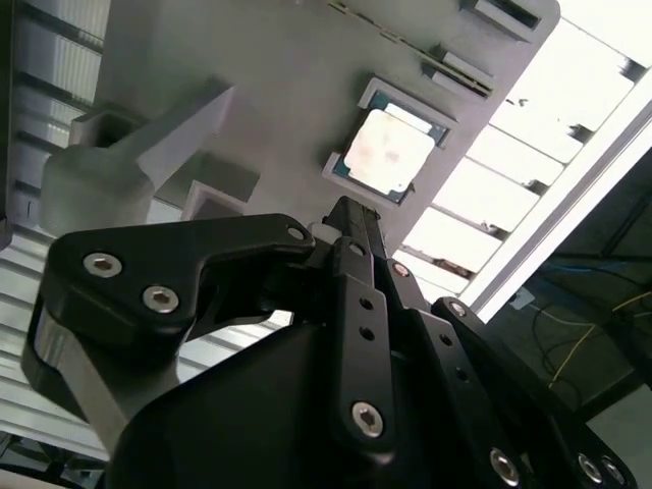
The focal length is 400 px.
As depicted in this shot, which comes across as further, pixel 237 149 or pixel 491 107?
pixel 237 149

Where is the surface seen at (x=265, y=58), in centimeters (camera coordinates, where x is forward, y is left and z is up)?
(22.7, 3.3, 10.4)

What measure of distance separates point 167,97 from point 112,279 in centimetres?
20.4

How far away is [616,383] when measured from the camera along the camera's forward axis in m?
1.519

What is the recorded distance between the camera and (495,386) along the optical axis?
97 millimetres

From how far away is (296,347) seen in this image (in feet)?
0.266

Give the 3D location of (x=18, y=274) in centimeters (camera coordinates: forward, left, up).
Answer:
(32.7, 25.1, -2.6)

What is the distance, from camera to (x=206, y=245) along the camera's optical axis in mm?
90

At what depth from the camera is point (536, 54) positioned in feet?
0.729

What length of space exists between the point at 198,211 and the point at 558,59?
0.226 meters

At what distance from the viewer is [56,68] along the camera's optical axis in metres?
0.241

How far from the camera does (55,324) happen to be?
0.231 feet

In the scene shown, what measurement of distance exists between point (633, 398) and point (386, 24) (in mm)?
1834

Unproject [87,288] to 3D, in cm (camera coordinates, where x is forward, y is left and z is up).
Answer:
(6.5, 3.9, -0.8)

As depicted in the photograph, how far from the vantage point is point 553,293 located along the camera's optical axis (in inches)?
49.74

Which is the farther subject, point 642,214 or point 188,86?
point 642,214

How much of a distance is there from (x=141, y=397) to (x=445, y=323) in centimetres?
7.1

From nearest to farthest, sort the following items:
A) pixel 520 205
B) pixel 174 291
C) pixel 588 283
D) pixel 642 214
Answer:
pixel 174 291 < pixel 520 205 < pixel 642 214 < pixel 588 283

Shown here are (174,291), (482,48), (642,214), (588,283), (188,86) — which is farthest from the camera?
(588,283)

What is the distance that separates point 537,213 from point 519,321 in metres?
1.265

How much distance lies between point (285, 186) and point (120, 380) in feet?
0.689

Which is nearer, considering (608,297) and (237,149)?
(237,149)

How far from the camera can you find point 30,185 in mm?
284
